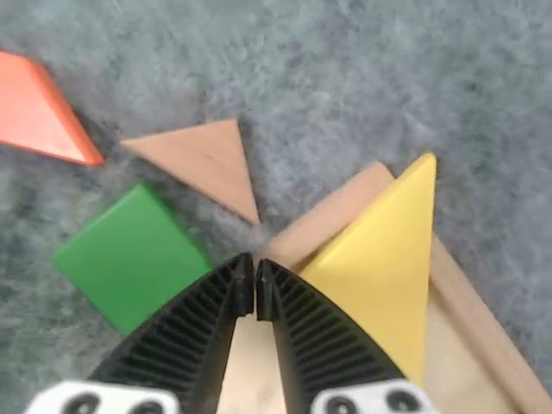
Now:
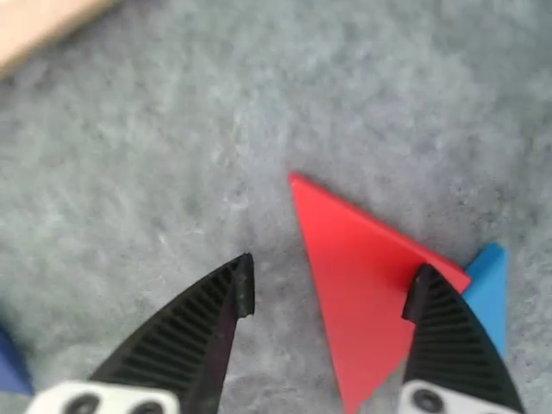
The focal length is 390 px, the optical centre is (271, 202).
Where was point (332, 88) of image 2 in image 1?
out of view
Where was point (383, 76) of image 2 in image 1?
out of view
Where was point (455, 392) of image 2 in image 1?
on the gripper
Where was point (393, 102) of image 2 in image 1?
out of view
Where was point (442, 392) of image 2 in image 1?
on the gripper
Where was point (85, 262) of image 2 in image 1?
out of view
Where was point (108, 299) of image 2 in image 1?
out of view
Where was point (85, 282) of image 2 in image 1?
out of view
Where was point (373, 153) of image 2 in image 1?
out of view
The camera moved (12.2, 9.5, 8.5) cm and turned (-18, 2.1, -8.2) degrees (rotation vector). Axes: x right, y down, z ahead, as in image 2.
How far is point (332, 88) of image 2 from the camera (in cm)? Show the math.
In image 1: out of view, so can't triangulate
Depth by eye ≈ 11.2 cm
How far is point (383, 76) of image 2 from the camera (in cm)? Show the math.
In image 1: out of view, so can't triangulate
Depth by eye ≈ 11.2 cm
